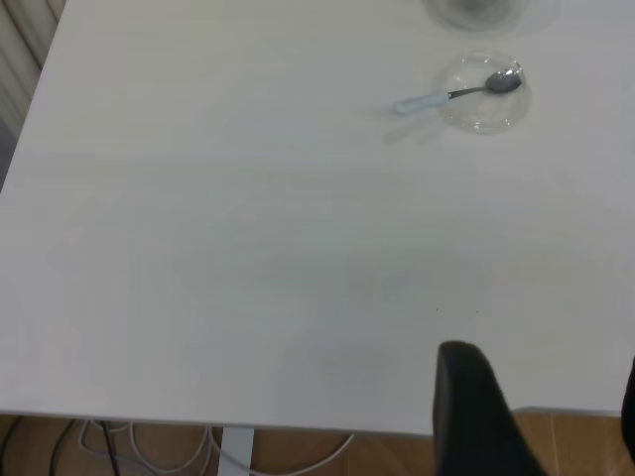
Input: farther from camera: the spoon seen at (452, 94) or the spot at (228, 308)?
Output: spoon seen at (452, 94)
